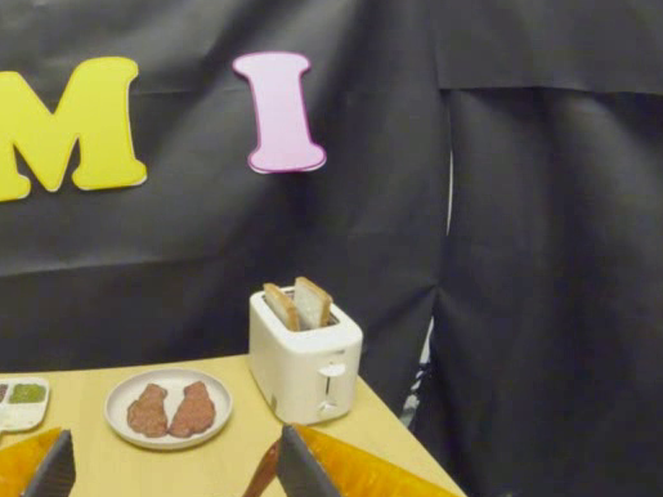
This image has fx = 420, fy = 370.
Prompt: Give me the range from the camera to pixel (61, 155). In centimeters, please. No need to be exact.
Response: 66 centimeters

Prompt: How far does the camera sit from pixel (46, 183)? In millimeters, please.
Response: 653 millimeters

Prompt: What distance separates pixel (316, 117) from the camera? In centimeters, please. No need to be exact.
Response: 89 centimeters

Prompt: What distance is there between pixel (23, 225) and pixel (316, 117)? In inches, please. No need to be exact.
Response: 27 inches

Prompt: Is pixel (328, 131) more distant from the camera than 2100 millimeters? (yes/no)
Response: no

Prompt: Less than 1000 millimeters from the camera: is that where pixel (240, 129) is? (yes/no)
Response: yes

